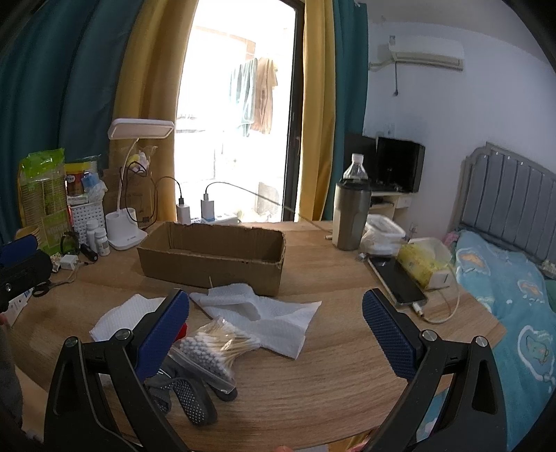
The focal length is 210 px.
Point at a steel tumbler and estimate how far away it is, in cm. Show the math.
Position in the image: (351, 220)
Endpoints: (333, 212), (367, 216)
Size in pixels = √((367 − 333)² + (216 − 212)²) = 34 px
Physical size ≈ 8.1 cm
Distance from the camera = focal length × physical size / size in pixels = 210 × 8.1 / 34 = 50.0 cm
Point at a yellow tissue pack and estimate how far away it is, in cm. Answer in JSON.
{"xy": [422, 261], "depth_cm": 35.3}
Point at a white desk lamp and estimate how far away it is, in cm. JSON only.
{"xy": [123, 230], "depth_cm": 45.3}
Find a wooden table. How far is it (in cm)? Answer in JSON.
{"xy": [347, 358], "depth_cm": 22.4}
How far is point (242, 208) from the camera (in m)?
2.053
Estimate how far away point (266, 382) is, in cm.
19.3
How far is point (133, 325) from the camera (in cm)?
19.5
